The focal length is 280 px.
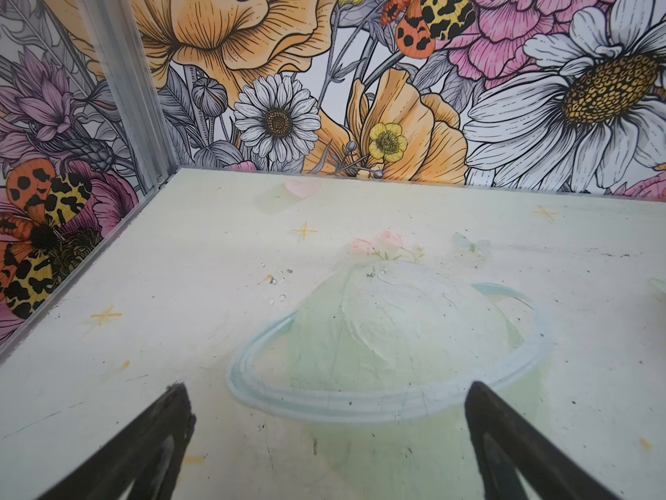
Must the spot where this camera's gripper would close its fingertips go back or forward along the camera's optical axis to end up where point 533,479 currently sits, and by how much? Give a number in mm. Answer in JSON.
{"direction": "back", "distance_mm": 28}

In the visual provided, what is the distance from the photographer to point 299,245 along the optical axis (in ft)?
1.012

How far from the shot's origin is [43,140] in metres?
0.274

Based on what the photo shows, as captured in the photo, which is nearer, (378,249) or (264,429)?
(264,429)

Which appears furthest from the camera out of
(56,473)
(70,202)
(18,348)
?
(70,202)

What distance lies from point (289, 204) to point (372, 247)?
0.125 meters

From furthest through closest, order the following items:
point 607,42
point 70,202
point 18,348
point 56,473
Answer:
point 607,42, point 70,202, point 18,348, point 56,473

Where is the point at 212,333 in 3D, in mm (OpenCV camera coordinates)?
(-97, 62, 226)

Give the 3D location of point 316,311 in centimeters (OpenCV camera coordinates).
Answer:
(-1.5, 4.9, 24.7)

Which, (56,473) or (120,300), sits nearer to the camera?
(56,473)

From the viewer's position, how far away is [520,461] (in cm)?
7.2

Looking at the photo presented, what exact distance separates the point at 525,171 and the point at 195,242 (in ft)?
1.599

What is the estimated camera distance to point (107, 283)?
0.837ft

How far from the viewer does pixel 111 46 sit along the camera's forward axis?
336 mm

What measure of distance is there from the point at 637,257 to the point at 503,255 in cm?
15.9

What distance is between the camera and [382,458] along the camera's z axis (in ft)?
0.569

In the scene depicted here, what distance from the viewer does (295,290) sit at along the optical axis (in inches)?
10.31

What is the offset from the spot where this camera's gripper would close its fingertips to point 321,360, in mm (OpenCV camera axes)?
(-8, 30, 119)

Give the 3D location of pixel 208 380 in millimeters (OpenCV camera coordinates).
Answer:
(-88, 86, 200)

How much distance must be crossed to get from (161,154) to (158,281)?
0.820 ft

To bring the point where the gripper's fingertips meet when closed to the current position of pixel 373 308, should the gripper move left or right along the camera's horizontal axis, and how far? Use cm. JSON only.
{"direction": "right", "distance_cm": 3.7}

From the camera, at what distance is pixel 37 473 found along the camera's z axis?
0.158 m

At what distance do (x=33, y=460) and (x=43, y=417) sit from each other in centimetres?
2.3

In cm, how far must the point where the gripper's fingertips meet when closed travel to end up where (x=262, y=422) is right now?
11.2

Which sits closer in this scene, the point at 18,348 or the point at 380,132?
the point at 18,348

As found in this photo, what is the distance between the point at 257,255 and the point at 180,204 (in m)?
0.140

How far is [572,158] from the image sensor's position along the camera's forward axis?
0.428 m
